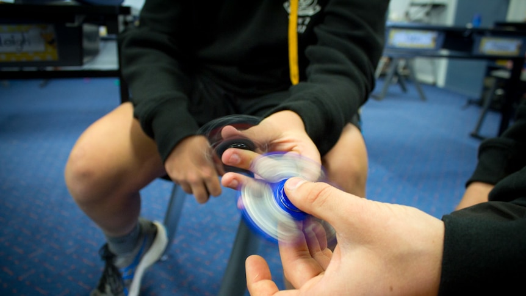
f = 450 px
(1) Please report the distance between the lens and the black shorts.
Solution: approximately 90.8 cm
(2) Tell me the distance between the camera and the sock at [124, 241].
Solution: approximately 99.4 cm
